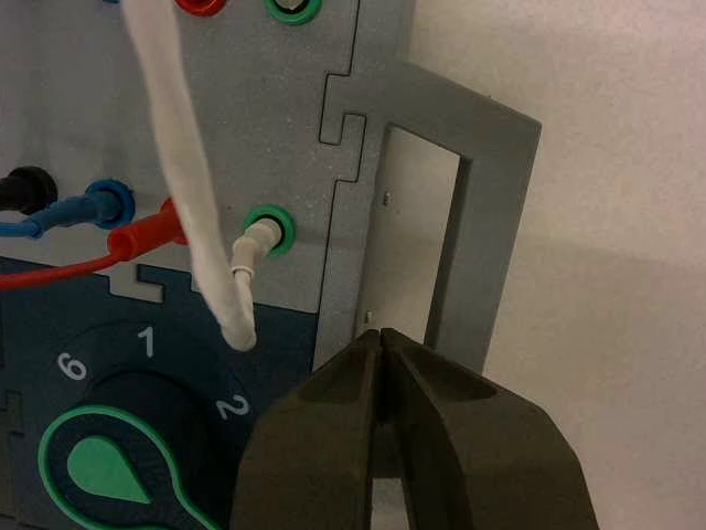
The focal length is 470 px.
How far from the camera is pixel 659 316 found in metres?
0.159

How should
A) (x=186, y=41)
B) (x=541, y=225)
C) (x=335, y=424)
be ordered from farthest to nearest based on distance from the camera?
(x=541, y=225), (x=186, y=41), (x=335, y=424)

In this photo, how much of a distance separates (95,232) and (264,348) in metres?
0.058

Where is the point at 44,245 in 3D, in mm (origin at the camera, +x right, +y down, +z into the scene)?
(-90, -6, 137)

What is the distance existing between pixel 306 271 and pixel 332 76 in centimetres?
5.0

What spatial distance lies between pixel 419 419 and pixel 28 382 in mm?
132

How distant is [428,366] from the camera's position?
0.107 metres

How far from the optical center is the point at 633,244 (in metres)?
0.155

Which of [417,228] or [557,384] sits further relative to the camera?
[557,384]

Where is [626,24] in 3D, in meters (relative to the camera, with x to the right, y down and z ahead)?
(0.082, -0.072, 0.139)

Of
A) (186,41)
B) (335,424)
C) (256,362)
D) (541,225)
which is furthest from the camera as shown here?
(541,225)

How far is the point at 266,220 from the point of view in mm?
121

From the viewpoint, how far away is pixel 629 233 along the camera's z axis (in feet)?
0.505

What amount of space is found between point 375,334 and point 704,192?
0.115 meters

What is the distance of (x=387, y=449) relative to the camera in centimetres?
13.4

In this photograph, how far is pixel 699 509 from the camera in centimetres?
17.4

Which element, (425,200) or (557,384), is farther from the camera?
(557,384)

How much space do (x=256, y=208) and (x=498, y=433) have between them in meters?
0.080

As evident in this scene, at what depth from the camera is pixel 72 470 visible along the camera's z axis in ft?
0.428

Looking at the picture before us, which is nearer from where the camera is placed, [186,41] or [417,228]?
[186,41]

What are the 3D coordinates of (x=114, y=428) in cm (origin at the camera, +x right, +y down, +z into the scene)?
(-6.5, 4.4, 12.7)

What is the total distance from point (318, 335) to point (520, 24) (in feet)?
0.369

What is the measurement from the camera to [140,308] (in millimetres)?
138
